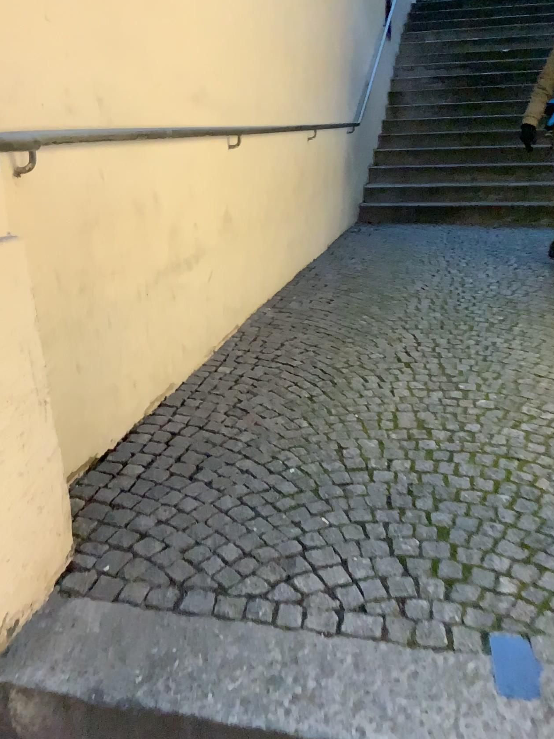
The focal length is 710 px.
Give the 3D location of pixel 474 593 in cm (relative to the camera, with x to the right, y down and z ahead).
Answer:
(40, 46, 144)

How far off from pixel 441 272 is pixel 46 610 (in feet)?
11.4

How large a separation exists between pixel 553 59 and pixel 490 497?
333cm

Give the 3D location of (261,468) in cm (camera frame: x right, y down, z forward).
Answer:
(-4, 27, 197)

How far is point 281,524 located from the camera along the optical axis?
1.70 metres

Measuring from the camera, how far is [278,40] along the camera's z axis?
3.66 m

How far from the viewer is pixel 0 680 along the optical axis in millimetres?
1285

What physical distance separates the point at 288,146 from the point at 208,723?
11.6 feet

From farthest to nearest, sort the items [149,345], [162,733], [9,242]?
[149,345]
[9,242]
[162,733]

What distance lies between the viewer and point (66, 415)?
182cm

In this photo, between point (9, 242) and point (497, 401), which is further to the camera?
point (497, 401)

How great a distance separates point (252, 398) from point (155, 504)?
2.40ft

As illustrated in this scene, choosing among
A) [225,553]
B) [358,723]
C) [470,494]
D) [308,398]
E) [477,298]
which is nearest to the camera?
[358,723]

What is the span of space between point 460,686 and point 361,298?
2712mm

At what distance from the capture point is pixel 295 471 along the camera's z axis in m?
1.96

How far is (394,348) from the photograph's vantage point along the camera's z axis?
2.97 metres

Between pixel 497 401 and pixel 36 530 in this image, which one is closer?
pixel 36 530

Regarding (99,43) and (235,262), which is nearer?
(99,43)

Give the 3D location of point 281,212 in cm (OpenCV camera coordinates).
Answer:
(3, -90, 403)

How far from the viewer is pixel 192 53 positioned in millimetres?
2522

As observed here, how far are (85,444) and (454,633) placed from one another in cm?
108

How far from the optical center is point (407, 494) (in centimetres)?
183

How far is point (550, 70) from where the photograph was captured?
413 cm
